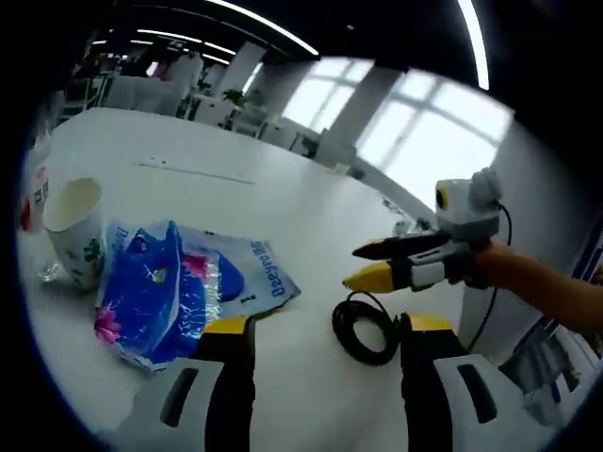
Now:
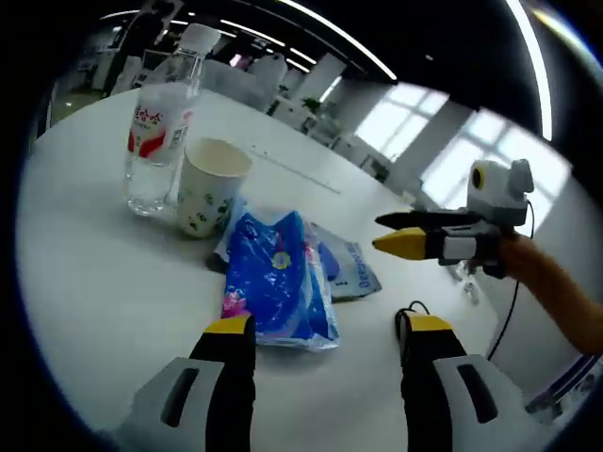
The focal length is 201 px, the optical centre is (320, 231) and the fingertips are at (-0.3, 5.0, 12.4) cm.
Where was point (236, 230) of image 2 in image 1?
[113, 269]
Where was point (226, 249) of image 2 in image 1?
[104, 294]
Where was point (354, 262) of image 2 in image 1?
[263, 266]
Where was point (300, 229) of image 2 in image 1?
[177, 242]
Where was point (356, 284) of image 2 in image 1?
[268, 294]
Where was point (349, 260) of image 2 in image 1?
[256, 266]
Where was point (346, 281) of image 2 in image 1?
[253, 293]
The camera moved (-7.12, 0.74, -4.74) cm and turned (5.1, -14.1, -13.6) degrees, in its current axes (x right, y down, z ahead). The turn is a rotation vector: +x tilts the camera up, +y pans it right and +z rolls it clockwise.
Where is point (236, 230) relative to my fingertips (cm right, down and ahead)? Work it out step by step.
In image 1: (113, 269)
Lens distortion: too large to triangulate
Depth: about 18.6 cm
Right of the camera: about -8.3 cm
Down from the camera: about -0.2 cm
Offset = (right, down, depth) - fingertips = (-8.3, -0.2, 18.6) - (-0.3, 5.0, 12.4) = (-8.0, -5.2, 6.2) cm
Would the fingertips close on that exact spot? no
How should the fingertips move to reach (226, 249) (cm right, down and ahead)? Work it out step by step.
In image 1: (104, 294)
Lens distortion: too large to triangulate
Depth: about 16.7 cm
Right of the camera: about -8.5 cm
Down from the camera: about 1.6 cm
Offset = (right, down, depth) - fingertips = (-8.5, 1.6, 16.7) - (-0.3, 5.0, 12.4) = (-8.2, -3.4, 4.3) cm
Would the fingertips close on that exact spot? no
